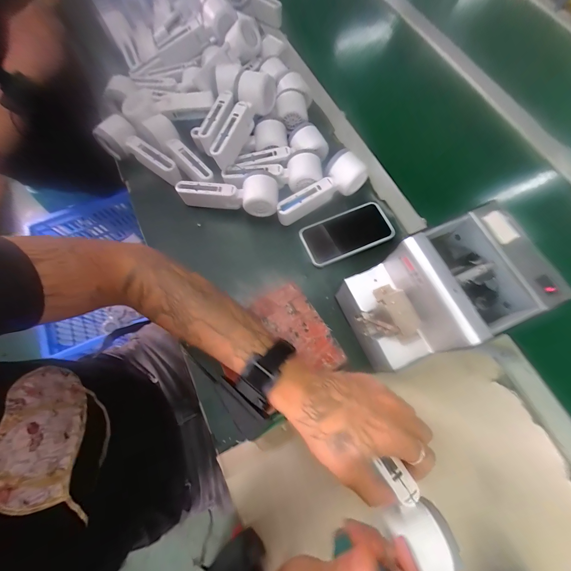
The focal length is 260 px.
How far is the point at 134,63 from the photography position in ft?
1.603

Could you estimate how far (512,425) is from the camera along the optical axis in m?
0.351

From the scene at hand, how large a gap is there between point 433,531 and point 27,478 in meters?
0.366

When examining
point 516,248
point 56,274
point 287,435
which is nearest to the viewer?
point 56,274

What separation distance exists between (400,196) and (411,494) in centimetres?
59.1

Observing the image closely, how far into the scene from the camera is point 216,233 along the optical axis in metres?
0.453

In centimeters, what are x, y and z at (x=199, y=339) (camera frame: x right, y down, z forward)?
(-9.2, 5.8, 27.5)

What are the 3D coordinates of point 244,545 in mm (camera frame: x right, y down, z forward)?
(-43, 271, 269)

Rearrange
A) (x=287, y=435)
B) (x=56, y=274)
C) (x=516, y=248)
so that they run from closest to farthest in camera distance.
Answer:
(x=56, y=274)
(x=516, y=248)
(x=287, y=435)

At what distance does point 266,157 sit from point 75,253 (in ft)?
1.051

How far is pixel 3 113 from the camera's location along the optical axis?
49.7 cm

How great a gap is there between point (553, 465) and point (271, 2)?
0.984 m

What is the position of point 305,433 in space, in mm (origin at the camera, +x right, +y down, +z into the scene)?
(19, 137, 238)

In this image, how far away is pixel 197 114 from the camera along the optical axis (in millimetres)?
473

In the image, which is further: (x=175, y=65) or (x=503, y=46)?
(x=503, y=46)

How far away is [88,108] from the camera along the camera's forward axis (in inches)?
20.23

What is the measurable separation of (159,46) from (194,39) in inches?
2.78

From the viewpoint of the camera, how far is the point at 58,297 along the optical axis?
233mm

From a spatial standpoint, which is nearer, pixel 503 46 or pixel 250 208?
pixel 250 208

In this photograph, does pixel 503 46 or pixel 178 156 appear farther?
pixel 503 46

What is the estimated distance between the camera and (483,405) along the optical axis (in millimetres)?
364

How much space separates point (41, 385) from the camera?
24.5 centimetres

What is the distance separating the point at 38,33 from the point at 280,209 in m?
0.513
